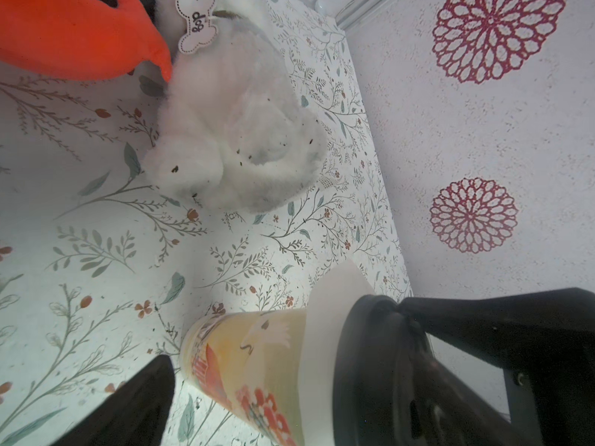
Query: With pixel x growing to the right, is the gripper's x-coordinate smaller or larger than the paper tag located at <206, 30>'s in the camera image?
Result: larger
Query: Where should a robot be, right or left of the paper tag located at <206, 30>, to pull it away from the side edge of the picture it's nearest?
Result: right
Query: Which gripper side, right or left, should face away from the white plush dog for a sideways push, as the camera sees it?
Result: right
